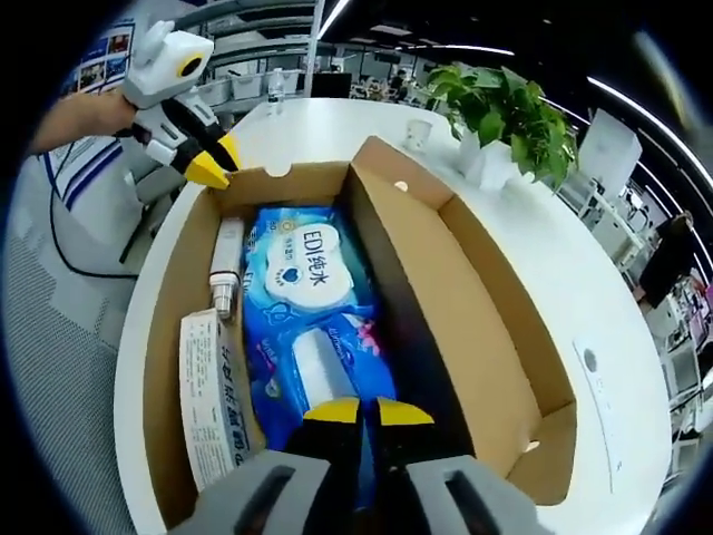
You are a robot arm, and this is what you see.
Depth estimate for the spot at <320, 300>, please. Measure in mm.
176 mm

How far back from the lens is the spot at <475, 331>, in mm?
156 mm

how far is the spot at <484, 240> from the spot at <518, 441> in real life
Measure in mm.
219 mm

